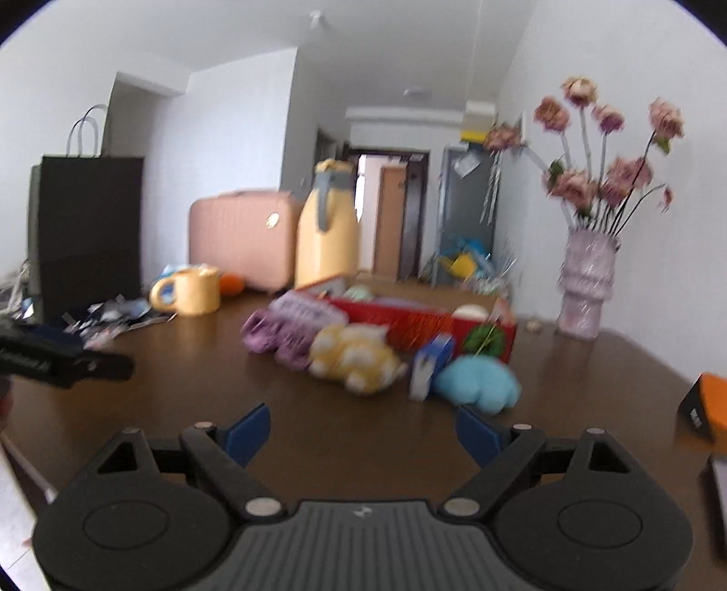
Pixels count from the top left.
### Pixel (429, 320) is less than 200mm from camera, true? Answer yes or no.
No

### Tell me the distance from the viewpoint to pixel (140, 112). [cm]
The camera is 283.2cm from pixel (140, 112).

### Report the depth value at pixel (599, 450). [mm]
83mm.

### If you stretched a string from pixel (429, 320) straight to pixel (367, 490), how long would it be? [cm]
27.2cm or so.

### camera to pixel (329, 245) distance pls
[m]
0.688m or so.

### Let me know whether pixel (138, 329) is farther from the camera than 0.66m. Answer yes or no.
No

